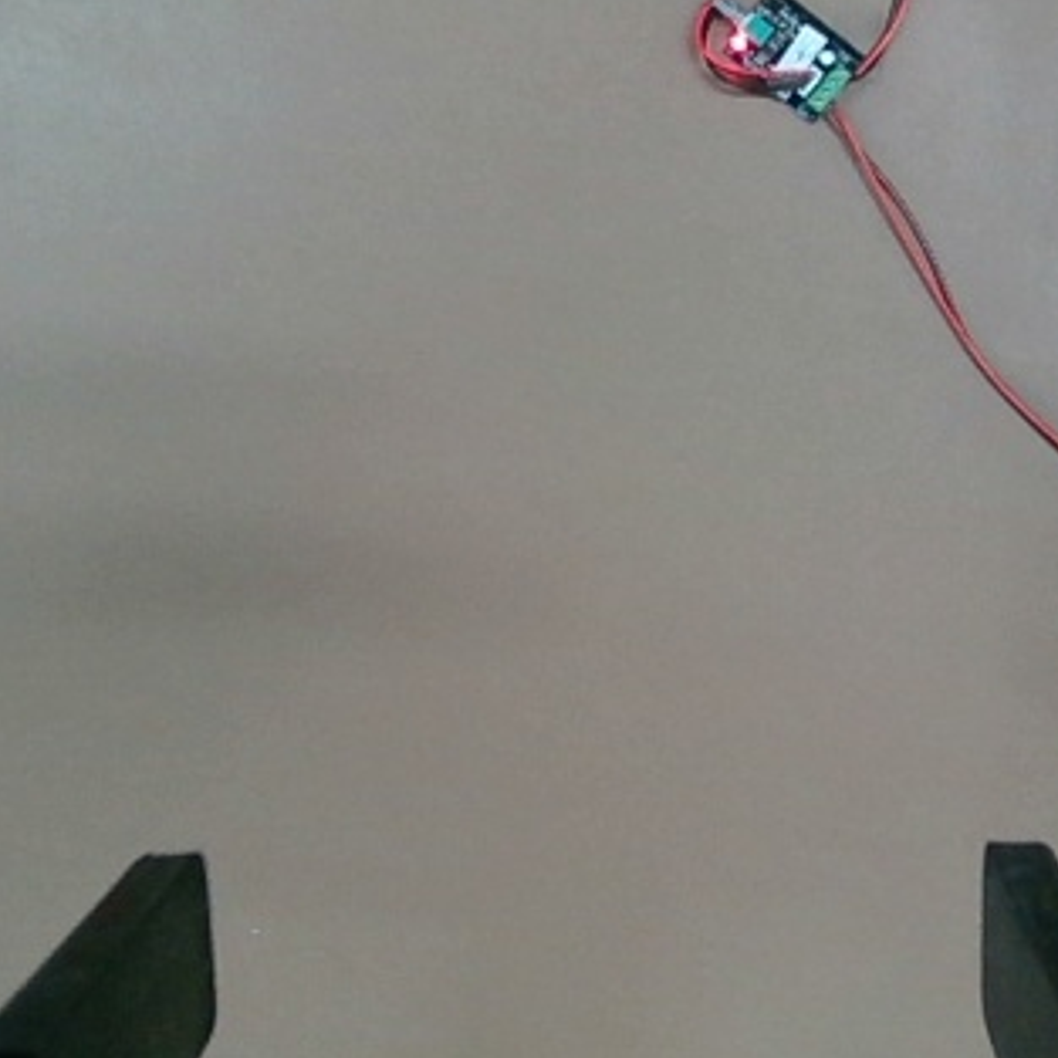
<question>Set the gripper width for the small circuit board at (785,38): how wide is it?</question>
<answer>Just about 3.3 centimeters.</answer>
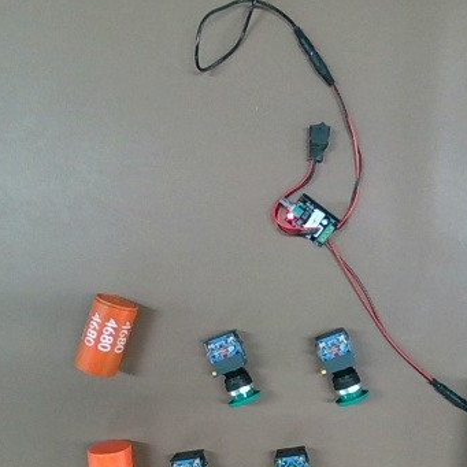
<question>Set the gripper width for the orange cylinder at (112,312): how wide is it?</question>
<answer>Just about 4.3 centimeters.</answer>
